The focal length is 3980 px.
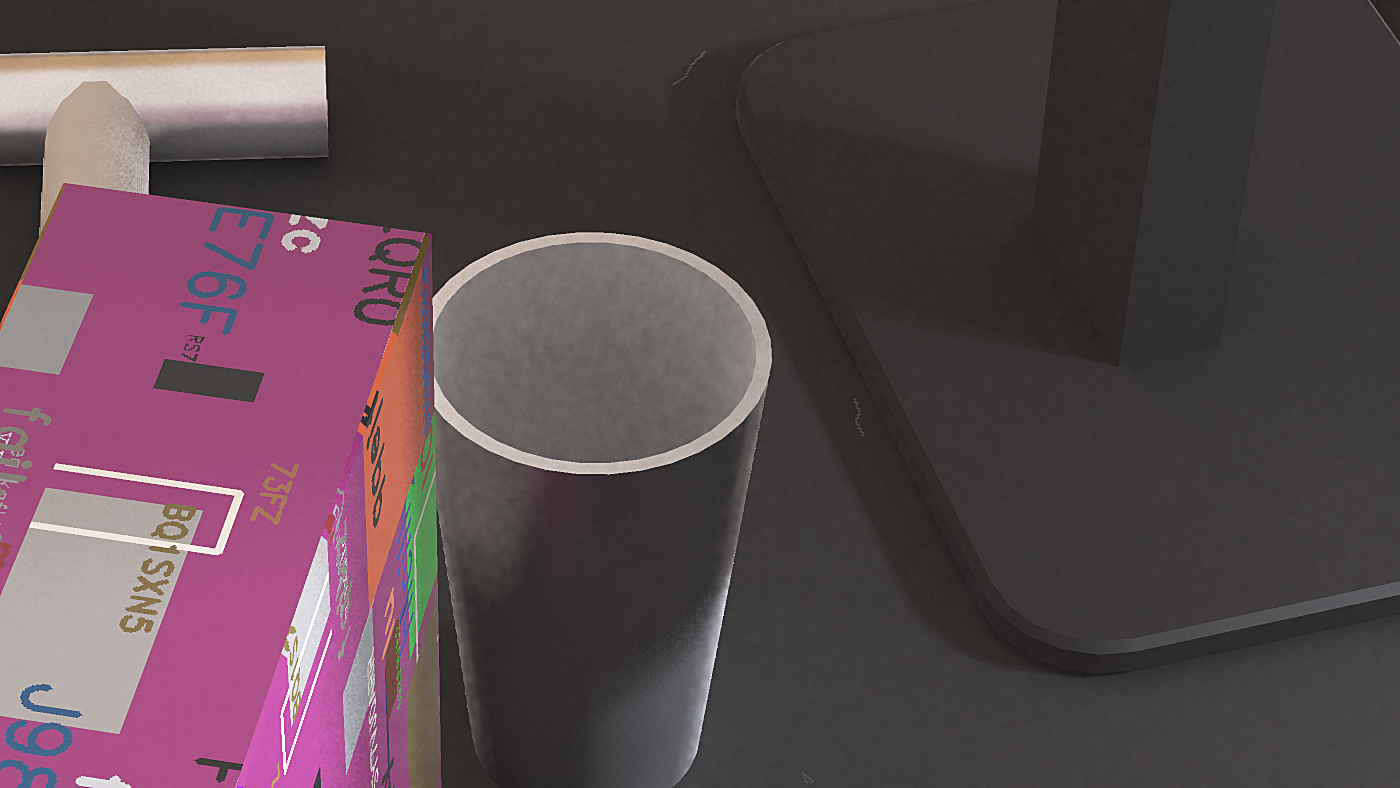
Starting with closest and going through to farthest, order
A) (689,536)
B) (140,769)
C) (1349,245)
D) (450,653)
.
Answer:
(140,769) → (689,536) → (450,653) → (1349,245)

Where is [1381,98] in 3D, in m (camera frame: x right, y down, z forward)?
(0.169, -0.073, 0.988)

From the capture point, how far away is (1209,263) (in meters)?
0.899

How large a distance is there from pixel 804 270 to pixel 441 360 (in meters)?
0.190

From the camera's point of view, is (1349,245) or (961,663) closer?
(961,663)

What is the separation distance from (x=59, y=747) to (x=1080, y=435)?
419 millimetres

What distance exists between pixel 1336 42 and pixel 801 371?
17.9 cm

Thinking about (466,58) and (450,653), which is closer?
(450,653)

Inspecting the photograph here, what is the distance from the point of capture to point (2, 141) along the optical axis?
95.2 cm

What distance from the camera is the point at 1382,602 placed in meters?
0.866

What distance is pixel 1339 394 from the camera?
0.909 metres

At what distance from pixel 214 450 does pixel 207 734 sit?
53mm

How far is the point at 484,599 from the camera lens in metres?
0.781

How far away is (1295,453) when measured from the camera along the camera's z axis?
89.4 centimetres

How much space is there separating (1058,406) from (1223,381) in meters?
0.040

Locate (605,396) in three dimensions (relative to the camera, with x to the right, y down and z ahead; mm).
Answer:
(-19, 1, 811)

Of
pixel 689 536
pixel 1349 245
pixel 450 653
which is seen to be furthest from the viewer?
pixel 1349 245

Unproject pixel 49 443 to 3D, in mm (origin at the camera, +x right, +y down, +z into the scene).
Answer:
(-91, 7, 555)

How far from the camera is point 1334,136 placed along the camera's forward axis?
0.976m

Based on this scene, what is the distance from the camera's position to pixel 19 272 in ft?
3.082

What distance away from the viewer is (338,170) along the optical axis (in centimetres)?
97.0

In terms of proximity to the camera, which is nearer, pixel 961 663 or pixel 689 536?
pixel 689 536

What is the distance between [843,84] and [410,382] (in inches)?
16.08
